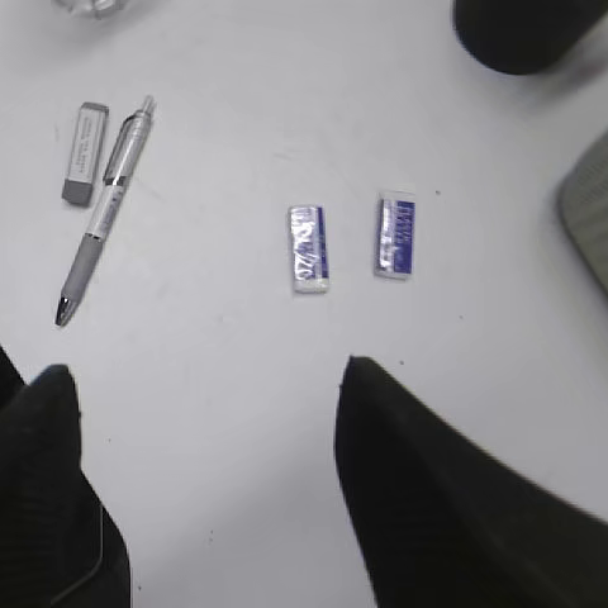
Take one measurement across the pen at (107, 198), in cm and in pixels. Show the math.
Actual size ≈ 14.5 cm
Edge pixels: (58, 325), (148, 96)
Size in pixels = sqrt((148 - 58)^2 + (325 - 96)^2) = 246 px
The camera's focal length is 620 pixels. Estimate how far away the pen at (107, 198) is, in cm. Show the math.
Depth = focal length * actual size / size in pixels = 620 * 14.5 / 246 = 36.5 cm
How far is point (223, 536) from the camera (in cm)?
34.0
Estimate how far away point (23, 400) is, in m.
0.10
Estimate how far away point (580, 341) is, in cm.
36.2
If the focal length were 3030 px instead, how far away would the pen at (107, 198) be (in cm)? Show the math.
Depth = focal length * actual size / size in pixels = 3030 * 14.5 / 246 = 178.6 cm
